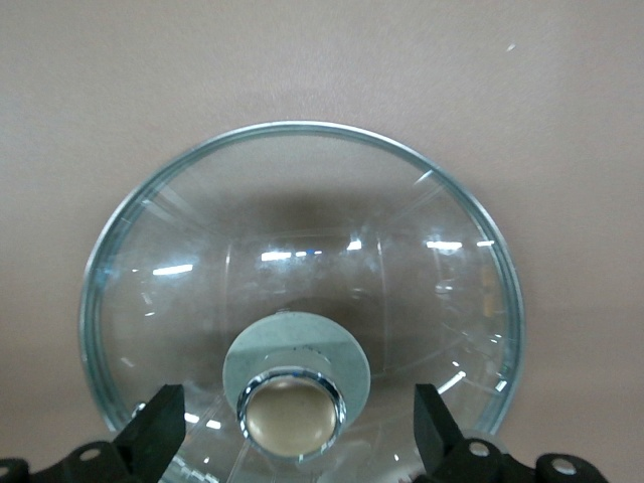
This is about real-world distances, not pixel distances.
Q: Measure the straight-line distance from pixel (111, 256) to pixel (225, 200). Tell me briefly.
A: Roughly 2.7in in a straight line.
Q: Work out how far pixel (225, 200) is from the camera's viewpoint. Answer in a sentence.
A: It's about 7.9in away.
Q: depth of pixel (542, 230)
Answer in a sentence.
A: It's about 8.1in away.
Q: Tell me the distance from the camera to pixel (396, 364). Tell me briefly.
A: 8.6in or so.
Q: Looking at this photo, what's the depth of pixel (60, 433)? Tell me briefly.
A: About 9.1in.
Q: Of pixel (560, 429) and pixel (245, 72), which one is farther from the camera? Answer in a sentence.
A: Pixel (560, 429) is further.
Q: Range to pixel (111, 256)? Tell me briefly.
A: About 8.1in.
